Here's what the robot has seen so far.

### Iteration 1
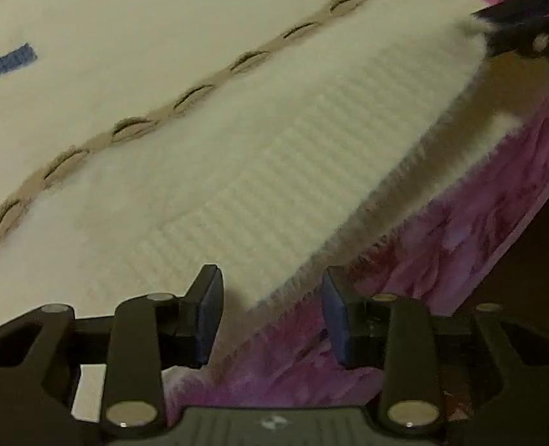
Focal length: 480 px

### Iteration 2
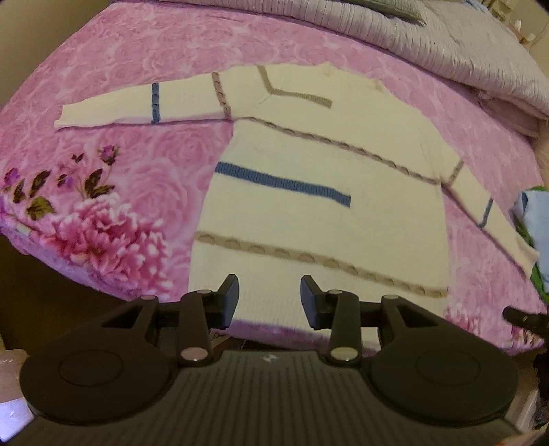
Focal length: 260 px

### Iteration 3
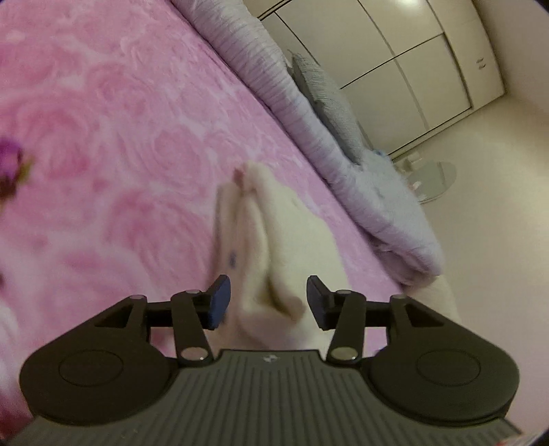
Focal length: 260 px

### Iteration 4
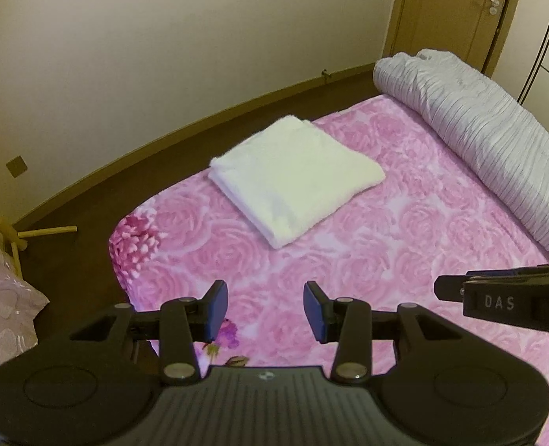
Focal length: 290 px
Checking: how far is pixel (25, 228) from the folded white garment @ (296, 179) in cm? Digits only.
151.8
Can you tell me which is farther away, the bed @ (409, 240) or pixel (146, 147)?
pixel (146, 147)
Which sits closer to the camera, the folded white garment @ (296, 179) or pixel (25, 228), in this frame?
folded white garment @ (296, 179)
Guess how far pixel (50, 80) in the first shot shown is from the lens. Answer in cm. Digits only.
24.0
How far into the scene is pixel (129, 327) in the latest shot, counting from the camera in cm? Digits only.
8.0
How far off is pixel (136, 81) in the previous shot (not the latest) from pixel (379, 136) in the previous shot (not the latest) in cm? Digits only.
233.1
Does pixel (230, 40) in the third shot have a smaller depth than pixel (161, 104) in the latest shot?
yep
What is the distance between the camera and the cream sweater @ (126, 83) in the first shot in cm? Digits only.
23.2
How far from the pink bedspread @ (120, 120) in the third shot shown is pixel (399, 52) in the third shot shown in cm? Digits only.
228.6
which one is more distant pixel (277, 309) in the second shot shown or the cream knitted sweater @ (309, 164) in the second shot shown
cream knitted sweater @ (309, 164) in the second shot shown
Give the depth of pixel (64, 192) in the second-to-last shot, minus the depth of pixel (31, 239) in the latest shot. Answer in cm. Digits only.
-97.3
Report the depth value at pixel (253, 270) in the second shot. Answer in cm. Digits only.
34.8
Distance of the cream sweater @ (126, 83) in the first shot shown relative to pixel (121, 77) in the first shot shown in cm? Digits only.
0.7
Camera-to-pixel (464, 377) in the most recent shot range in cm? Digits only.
5.1
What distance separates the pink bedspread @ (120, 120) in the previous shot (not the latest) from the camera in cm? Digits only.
20.6
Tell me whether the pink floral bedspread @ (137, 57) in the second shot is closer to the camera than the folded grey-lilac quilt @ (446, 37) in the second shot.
yep
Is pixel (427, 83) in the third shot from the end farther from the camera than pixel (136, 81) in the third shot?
yep
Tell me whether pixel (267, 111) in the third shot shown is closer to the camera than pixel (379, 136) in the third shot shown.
yep
